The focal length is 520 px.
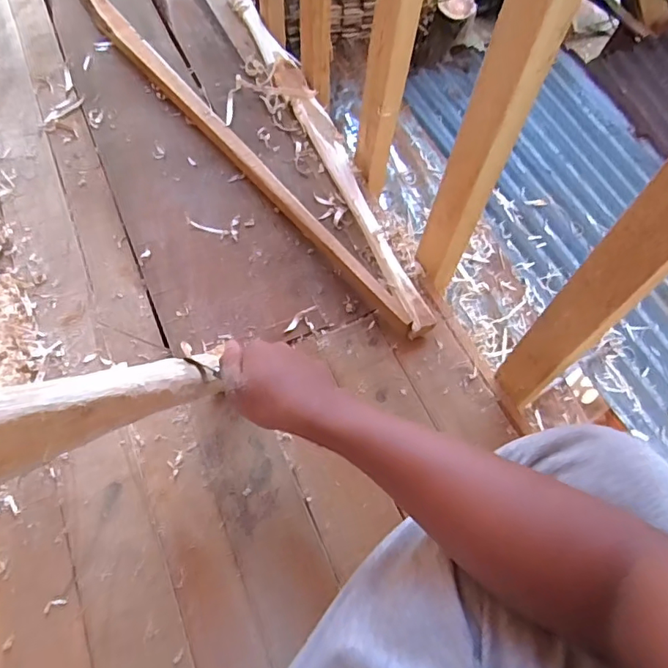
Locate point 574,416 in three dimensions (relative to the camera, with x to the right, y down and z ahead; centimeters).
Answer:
(55.7, 19.0, 122.0)

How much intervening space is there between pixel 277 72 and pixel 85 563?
2.494ft

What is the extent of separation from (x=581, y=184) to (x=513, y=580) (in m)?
1.46

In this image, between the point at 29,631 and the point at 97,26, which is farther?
the point at 97,26

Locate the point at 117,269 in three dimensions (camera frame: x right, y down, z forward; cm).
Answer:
(-28.7, -8.5, 68.1)

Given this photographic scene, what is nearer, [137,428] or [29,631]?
[29,631]

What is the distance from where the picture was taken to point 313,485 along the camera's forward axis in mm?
572

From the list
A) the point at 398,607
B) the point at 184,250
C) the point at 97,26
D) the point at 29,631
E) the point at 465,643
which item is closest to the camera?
the point at 465,643

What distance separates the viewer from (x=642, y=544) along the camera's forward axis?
0.32 m

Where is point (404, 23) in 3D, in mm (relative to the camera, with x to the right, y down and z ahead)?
(82, -362, 595)

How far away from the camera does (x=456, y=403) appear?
62.6 cm

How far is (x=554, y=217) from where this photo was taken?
4.805 feet

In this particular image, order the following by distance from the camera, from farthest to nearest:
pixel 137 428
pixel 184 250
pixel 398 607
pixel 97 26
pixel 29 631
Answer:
1. pixel 97 26
2. pixel 184 250
3. pixel 137 428
4. pixel 29 631
5. pixel 398 607

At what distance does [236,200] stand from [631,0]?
6.520ft

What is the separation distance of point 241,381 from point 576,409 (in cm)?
101.7

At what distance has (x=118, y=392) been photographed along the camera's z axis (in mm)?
332

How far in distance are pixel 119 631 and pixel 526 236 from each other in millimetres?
1288

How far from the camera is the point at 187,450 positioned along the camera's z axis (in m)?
0.58

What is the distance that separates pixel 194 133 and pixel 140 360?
1.305 feet

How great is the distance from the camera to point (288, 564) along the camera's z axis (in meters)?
0.54

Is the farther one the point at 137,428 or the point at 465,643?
the point at 137,428

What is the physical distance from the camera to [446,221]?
642mm

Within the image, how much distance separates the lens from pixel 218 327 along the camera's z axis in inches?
25.50
